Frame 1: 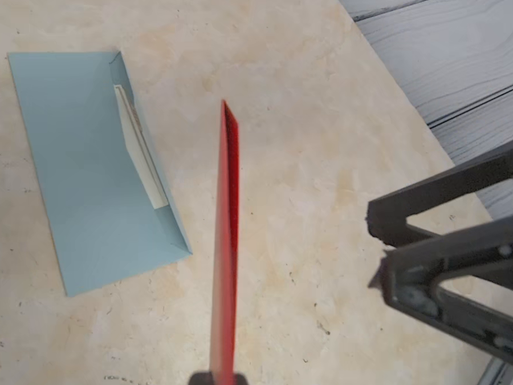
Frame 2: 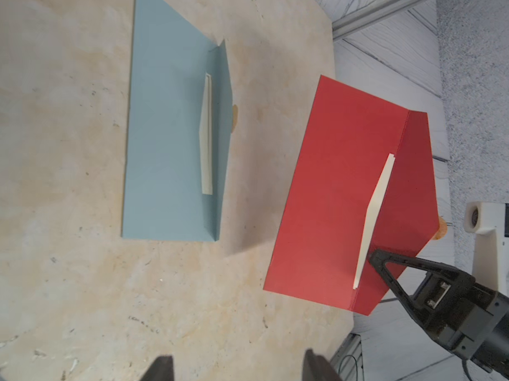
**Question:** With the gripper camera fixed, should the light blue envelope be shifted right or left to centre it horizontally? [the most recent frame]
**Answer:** right

